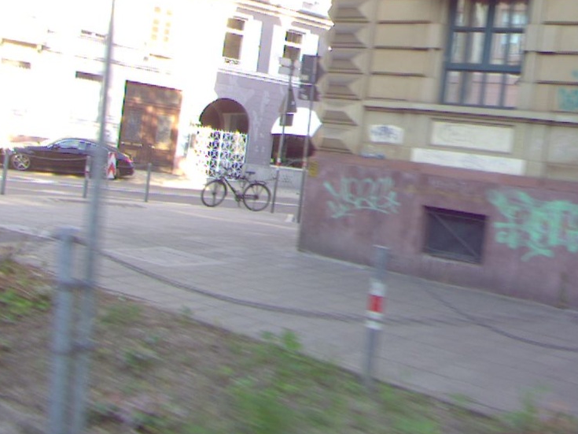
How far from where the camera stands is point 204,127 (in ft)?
122

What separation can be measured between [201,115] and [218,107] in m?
0.92

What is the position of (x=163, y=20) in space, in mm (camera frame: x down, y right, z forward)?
(-8354, -5355, 35931)

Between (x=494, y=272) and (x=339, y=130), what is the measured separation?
9.26 feet

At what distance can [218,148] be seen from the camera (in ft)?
123

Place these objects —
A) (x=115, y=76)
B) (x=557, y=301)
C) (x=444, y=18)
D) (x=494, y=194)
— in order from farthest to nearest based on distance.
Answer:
(x=115, y=76) → (x=444, y=18) → (x=494, y=194) → (x=557, y=301)

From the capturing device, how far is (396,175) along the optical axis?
9.40m

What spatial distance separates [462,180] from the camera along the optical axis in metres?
8.75

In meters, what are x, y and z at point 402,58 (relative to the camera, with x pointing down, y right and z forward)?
(-1.90, 1.40, 9.58)

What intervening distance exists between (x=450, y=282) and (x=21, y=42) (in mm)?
28631

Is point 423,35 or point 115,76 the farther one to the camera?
point 115,76

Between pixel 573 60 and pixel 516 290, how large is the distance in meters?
2.51

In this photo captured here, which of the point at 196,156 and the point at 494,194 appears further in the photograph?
the point at 196,156

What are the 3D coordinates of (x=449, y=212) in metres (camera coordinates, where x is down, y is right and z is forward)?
(-0.05, 1.90, 9.07)

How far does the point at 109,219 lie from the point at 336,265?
14.9 feet

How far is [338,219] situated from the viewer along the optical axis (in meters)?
9.99

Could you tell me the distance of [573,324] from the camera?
7.01 metres

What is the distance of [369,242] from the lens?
9.65 m

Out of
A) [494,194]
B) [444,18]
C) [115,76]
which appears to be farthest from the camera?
[115,76]

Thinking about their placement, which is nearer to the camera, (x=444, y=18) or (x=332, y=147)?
(x=444, y=18)

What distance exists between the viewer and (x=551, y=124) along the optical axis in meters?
8.18

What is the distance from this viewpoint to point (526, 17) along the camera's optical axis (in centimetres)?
851

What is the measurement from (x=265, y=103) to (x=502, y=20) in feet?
97.4
